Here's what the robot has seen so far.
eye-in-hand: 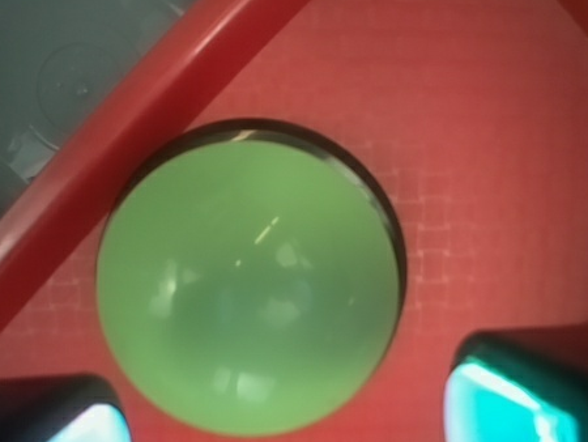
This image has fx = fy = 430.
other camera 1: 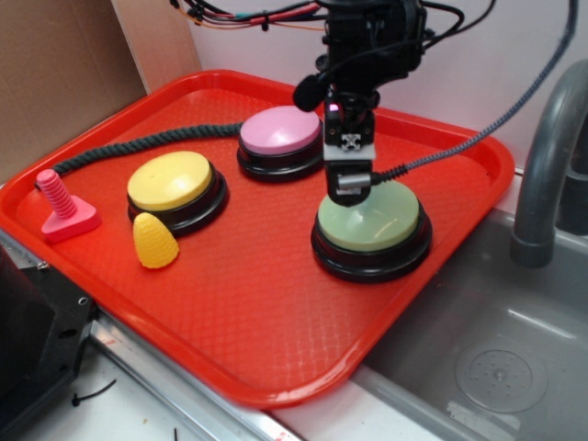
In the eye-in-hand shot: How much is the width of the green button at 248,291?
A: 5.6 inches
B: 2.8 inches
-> B: 2.8 inches
